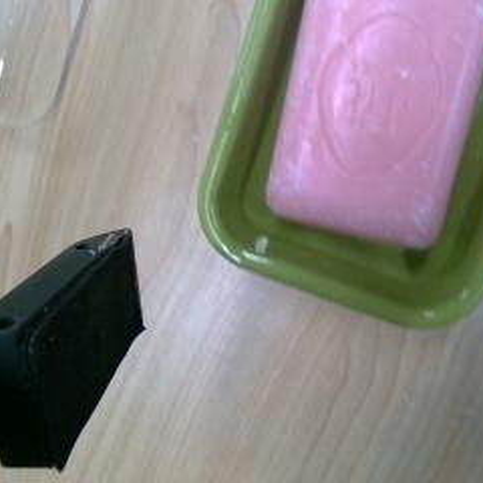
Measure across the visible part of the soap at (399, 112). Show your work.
Real size ~ 5.0 cm
Edge pixels: (288, 88), (467, 127)
Apparent size = sqrt((467 - 288)**2 + (127 - 88)**2) = 183 px
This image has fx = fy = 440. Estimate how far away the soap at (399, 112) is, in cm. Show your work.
Depth = focal length * real size / apparent size = 440 * 5.0 / 183 = 12.0 cm
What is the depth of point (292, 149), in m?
0.124
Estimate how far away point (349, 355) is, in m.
0.173
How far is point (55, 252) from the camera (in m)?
0.188
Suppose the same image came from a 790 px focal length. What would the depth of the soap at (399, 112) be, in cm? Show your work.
Depth = focal length * real size / apparent size = 790 * 5.0 / 183 = 21.6 cm
